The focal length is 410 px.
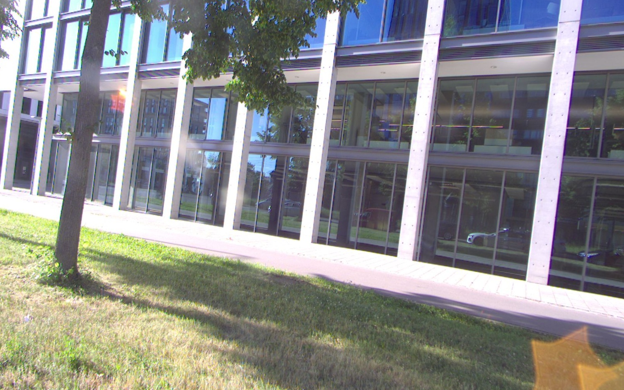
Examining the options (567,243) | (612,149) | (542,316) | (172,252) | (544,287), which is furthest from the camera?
(612,149)

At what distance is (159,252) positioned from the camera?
9.39 meters

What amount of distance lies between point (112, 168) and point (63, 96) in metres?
7.89

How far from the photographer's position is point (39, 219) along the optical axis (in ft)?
42.9

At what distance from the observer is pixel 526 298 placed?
32.0 ft

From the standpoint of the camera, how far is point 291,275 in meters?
8.69

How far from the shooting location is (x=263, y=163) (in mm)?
19049

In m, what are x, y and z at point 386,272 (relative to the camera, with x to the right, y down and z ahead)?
(1.93, 1.95, 10.80)

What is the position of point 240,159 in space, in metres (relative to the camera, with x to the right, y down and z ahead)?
(-3.05, -1.44, 17.19)

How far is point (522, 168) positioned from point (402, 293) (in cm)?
822

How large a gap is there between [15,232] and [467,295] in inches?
392

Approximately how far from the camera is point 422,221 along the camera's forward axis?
616 inches

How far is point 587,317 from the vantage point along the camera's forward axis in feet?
27.8

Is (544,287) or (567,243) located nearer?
(544,287)

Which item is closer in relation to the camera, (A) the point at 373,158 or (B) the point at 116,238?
(B) the point at 116,238

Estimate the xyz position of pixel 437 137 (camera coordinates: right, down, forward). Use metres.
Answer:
(5.06, -2.23, 17.15)

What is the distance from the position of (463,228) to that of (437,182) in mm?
2608

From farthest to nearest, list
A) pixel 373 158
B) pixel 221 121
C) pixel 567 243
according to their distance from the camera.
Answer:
pixel 221 121
pixel 373 158
pixel 567 243

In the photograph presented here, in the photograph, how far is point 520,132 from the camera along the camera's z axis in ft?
47.4

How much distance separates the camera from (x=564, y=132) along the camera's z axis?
1215 centimetres

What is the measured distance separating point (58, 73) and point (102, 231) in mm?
17307

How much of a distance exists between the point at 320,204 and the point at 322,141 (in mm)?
2348
